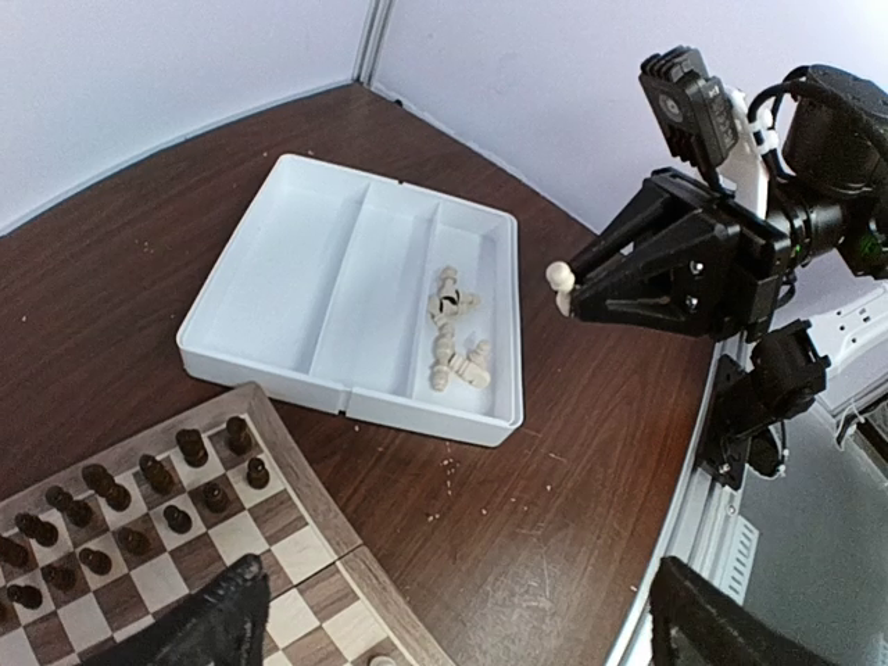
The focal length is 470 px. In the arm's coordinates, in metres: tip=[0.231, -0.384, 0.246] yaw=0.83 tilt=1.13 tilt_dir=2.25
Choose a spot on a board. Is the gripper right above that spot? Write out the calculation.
Board: pixel (337, 613)
Going straight down, the gripper lands at: (356, 632)
Error right in the picture: about -0.012 m
Error up in the picture: about 0.010 m
Picture right, in the arm's axes = (cos(yaw), sin(yaw)) = (cos(0.83), sin(0.83)) = (0.675, 0.738)
Picture up, in the arm's axes = (-sin(yaw), cos(yaw)) = (-0.738, 0.675)
Move = error right * picture right + error up * picture up = -0.012 * (0.675, 0.738) + 0.010 * (-0.738, 0.675) = (-0.015, -0.002) m
Target = tip + move = (0.231, -0.384) + (-0.015, -0.002) = (0.216, -0.386) m
Length of the move = sqrt((-0.015)^2 + (-0.002)^2) = 0.015 m
Lined up (within 0.02 m)? 0.015 < 0.02, so yes
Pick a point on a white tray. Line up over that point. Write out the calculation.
White tray: pixel (310, 305)
Going straight down, the gripper lands at: (356, 632)
Error right in the picture: about -0.073 m
Error up in the picture: about 0.264 m
Picture right, in the arm's axes = (cos(yaw), sin(yaw)) = (cos(0.83), sin(0.83)) = (0.675, 0.738)
Picture up, in the arm's axes = (-sin(yaw), cos(yaw)) = (-0.738, 0.675)
Move = error right * picture right + error up * picture up = -0.073 * (0.675, 0.738) + 0.264 * (-0.738, 0.675) = (-0.244, 0.124) m
Target = tip + move = (0.231, -0.384) + (-0.244, 0.124) = (-0.013, -0.260) m
Length of the move = sqrt((-0.244)^2 + 0.124^2) = 0.274 m
Lined up before the move (within 0.02 m)? 0.274 >= 0.02, so no
